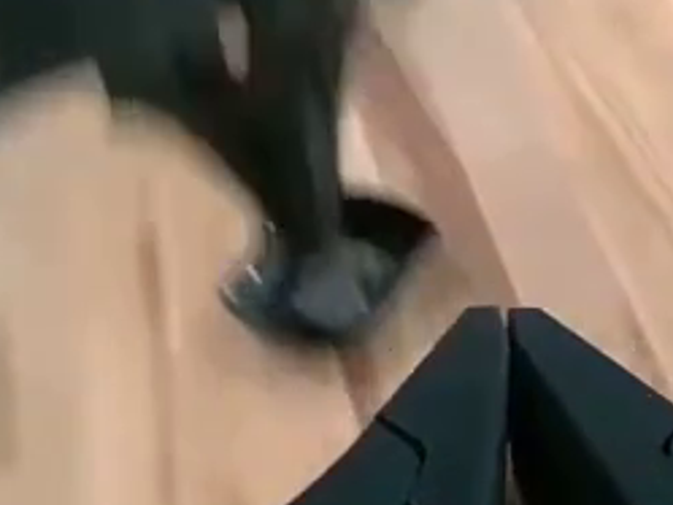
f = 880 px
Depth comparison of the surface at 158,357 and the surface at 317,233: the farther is the surface at 158,357.
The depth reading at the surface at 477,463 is 6.7 cm.
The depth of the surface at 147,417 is 44.6 cm.
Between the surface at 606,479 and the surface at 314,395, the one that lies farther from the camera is the surface at 314,395.
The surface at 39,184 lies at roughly 58.6 cm from the camera.
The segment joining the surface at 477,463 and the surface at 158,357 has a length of 41.1 cm.
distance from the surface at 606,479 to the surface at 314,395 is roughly 35.0 cm
